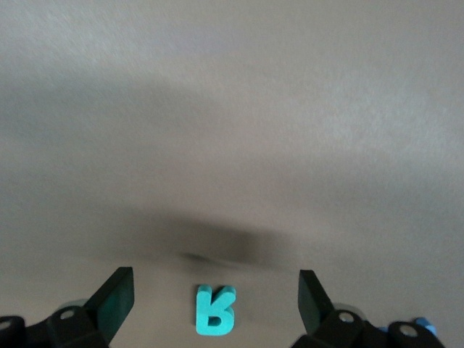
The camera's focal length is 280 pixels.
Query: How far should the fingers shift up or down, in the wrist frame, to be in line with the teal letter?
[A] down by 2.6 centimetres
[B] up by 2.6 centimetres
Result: [A]
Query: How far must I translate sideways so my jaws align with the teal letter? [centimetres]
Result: Left by 0.2 centimetres
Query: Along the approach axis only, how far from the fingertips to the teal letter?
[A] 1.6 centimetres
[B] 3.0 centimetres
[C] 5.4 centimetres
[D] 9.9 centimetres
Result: [A]
